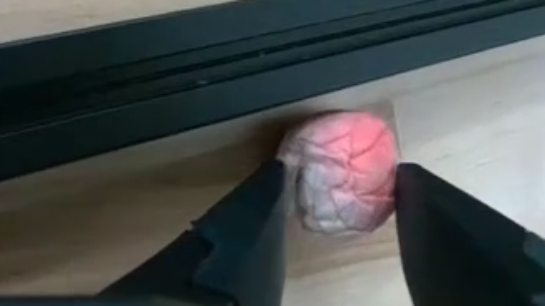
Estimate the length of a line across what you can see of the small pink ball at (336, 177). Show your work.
Real size ≈ 2.4 cm
Endpoints: (336, 112), (336, 233)
Apparent size = 233 - 112 = 121 px
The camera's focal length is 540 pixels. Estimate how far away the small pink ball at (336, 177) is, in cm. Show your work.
Distance from the camera = focal length * real size / apparent size = 540 * 2.4 / 121 = 10.7 cm
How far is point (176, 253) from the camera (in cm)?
6.8
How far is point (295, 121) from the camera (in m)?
0.120
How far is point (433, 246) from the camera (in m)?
0.084
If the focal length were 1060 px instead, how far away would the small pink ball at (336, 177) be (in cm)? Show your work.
Distance from the camera = focal length * real size / apparent size = 1060 * 2.4 / 121 = 21.0 cm
